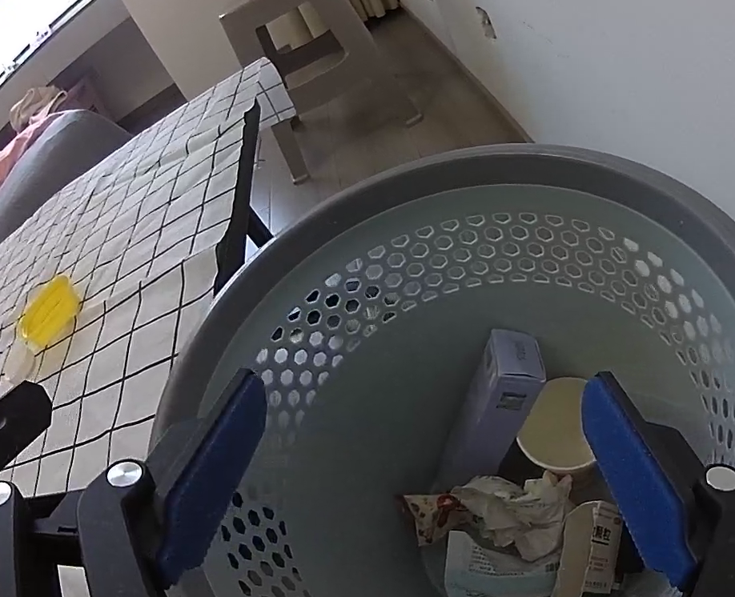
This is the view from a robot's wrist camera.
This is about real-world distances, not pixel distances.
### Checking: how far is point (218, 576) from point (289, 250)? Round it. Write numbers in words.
six inches

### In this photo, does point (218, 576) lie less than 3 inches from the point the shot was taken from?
no

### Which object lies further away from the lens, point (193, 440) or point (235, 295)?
point (235, 295)

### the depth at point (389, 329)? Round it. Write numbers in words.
twelve inches

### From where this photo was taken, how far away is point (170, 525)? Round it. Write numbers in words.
three inches

